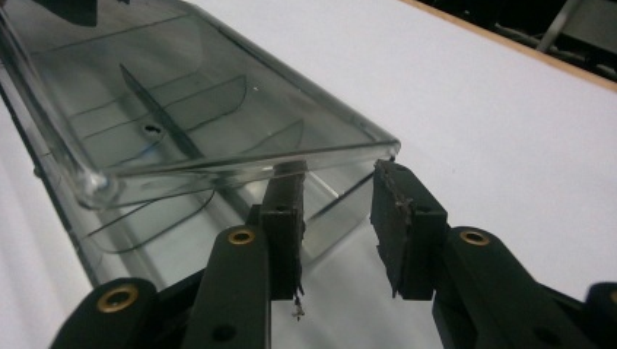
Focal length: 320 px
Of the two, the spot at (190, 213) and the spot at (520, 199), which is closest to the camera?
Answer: The spot at (190, 213)
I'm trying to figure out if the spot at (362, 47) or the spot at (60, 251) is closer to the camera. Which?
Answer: The spot at (60, 251)
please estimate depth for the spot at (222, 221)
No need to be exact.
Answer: ~17 cm
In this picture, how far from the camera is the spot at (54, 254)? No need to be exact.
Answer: ~15 cm
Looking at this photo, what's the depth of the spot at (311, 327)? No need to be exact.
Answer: ~14 cm
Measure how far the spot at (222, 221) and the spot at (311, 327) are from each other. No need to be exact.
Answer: ~7 cm
